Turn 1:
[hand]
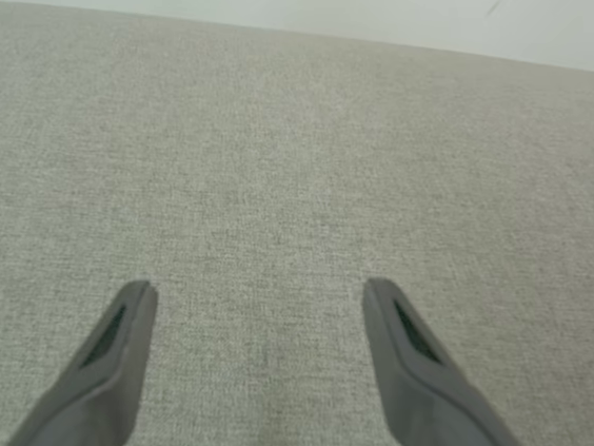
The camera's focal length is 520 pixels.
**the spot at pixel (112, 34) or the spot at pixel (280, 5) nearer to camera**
spot at pixel (112, 34)

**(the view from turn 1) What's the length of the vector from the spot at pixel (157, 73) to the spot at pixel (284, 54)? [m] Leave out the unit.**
0.095

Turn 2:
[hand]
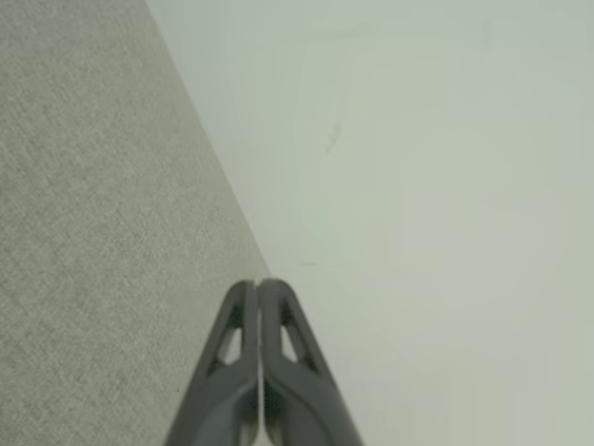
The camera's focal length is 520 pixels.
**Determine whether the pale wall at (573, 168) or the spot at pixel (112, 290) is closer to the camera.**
spot at pixel (112, 290)

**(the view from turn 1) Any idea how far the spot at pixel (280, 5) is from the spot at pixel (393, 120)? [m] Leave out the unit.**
0.346

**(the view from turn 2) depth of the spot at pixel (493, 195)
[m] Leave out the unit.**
0.622

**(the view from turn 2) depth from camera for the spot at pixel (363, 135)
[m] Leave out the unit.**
0.599

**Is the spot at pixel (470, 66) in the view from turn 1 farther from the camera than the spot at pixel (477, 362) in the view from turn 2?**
nope

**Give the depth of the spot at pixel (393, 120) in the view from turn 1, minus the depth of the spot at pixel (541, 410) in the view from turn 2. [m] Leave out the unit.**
-0.471

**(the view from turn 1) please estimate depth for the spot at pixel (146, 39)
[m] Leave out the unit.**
0.339

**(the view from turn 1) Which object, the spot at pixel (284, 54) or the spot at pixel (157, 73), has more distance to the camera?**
spot at pixel (284, 54)

